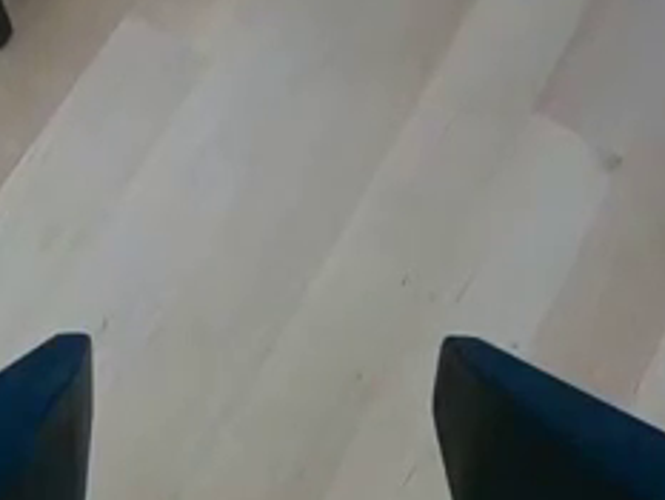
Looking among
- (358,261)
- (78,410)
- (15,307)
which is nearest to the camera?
(78,410)

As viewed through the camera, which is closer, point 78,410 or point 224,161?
point 78,410

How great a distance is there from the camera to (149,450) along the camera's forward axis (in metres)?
0.377

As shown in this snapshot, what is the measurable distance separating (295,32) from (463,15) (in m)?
0.083

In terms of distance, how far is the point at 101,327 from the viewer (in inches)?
15.26

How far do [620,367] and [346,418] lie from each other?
121mm

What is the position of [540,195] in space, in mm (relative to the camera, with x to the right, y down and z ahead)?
(92, -25, 438)

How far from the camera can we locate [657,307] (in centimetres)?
43.1

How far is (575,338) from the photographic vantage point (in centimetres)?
42.1

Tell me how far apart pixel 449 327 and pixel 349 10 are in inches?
6.26

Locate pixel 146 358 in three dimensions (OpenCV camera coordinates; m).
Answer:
(-0.080, 0.046, 0.387)

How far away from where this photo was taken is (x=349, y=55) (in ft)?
1.454

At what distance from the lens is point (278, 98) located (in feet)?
1.414

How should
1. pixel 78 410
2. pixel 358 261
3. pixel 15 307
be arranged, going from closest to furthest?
pixel 78 410
pixel 15 307
pixel 358 261

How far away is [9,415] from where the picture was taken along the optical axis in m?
0.081

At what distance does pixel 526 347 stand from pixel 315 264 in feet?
0.317

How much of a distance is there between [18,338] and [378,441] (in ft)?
0.517

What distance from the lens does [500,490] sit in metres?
0.091

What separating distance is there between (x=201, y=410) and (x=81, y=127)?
0.458 ft

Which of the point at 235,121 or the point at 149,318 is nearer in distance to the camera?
the point at 149,318

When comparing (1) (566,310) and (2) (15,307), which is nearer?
(2) (15,307)

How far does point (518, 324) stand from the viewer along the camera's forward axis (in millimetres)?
418

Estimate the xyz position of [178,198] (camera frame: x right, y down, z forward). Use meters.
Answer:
(-0.070, -0.023, 0.409)
